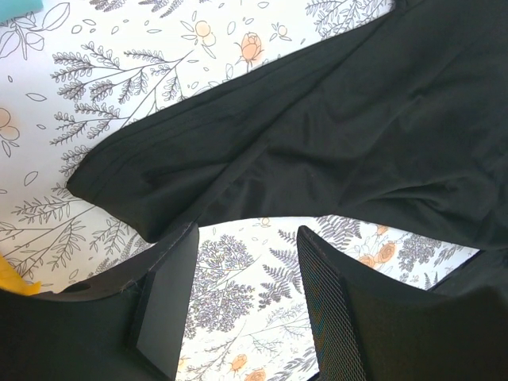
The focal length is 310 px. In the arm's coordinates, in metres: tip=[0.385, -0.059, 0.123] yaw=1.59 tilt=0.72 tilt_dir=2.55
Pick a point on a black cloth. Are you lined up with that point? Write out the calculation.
Black cloth: at (376, 125)
Going straight down, the gripper lands at: (185, 179)
Offset right in the picture ≈ 0.194 m
Offset up in the picture ≈ 0.033 m
Picture right, in the arm's axes = (cos(yaw), sin(yaw)) = (cos(1.59), sin(1.59)) = (-0.019, 1.000)
Picture up, in the arm's axes = (-sin(yaw), cos(yaw)) = (-1.000, -0.019)
Move = offset right · picture right + offset up · picture up = 0.194 · (-0.019, 1.000) + 0.033 · (-1.000, -0.019) = (-0.037, 0.193) m
Target = tip + move = (0.385, -0.059) + (-0.037, 0.193) = (0.348, 0.134) m
Length of the move = √((-0.037)² + 0.193²) = 0.197 m
Lined up (within 0.02 m)? 0.197 ≥ 0.02, so no
